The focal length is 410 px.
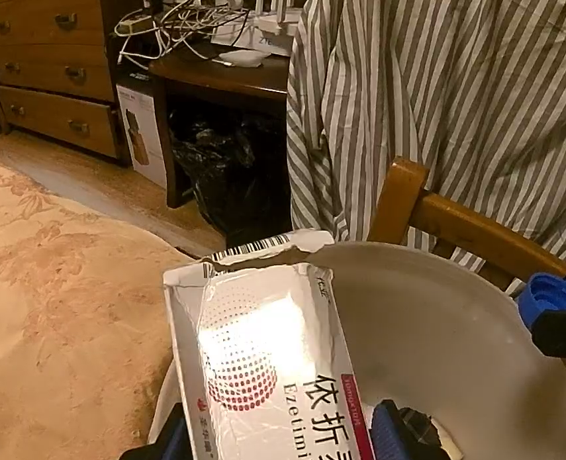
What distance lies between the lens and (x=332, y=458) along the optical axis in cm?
9.2

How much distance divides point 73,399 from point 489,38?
633 mm

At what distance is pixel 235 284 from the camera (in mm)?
125

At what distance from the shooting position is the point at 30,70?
1175 millimetres

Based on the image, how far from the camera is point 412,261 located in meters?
0.264

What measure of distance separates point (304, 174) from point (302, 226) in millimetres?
103

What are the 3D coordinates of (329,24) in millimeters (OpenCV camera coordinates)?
(75, -352, 619)

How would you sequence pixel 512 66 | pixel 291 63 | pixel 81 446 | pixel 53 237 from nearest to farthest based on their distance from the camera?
pixel 81 446 < pixel 53 237 < pixel 512 66 < pixel 291 63

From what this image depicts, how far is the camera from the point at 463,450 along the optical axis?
27.8cm

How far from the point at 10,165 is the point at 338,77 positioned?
129.0 centimetres

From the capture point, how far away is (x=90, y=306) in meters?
0.240

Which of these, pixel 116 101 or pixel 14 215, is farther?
pixel 116 101

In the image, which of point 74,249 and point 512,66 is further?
point 512,66

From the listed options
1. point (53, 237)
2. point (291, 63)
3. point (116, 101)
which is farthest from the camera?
point (116, 101)

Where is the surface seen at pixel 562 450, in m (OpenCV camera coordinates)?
(0.175, 0.126, 0.178)

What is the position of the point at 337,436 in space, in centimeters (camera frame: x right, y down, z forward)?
(1.5, 5.4, 9.6)

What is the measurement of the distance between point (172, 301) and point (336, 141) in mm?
588

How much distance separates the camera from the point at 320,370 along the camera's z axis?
10.7 centimetres

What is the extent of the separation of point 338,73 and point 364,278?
0.477 m

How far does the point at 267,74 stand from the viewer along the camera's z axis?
0.770 m

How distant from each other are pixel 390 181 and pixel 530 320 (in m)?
0.216

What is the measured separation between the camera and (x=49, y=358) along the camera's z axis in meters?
0.211

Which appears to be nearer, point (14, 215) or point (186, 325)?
point (186, 325)
